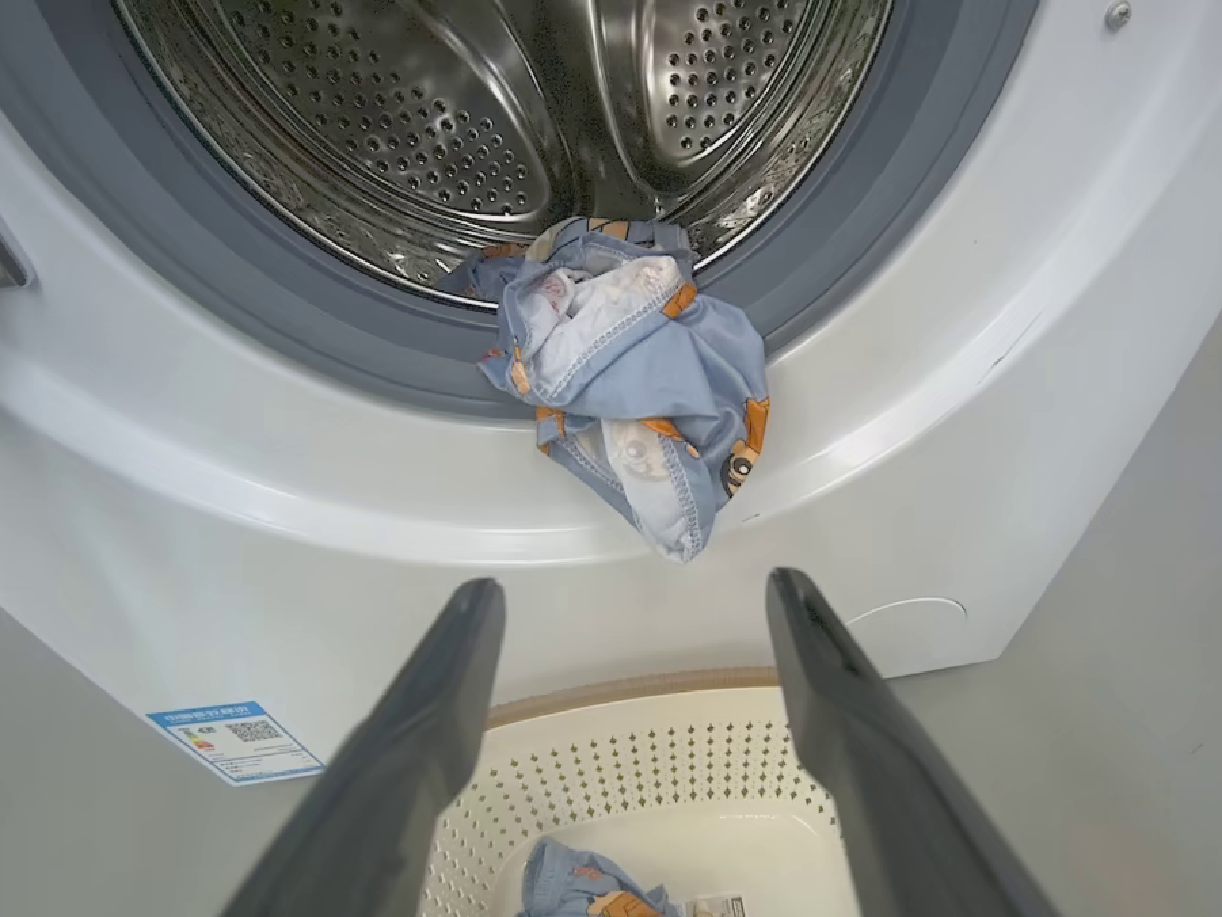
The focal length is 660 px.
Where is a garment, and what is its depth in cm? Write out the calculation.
Position in the image: (628, 354)
Opposite edges: (537, 442), (723, 302)
Span in the image = √((723 − 537)² + (442 − 302)²) = 233 px
True span ≈ 9.5 cm
Depth = focal length × true span / span in the image = 660 × 9.5 / 233 = 26.9 cm
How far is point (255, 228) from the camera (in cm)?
24.9
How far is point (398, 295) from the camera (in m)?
0.302
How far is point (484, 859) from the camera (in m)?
0.385
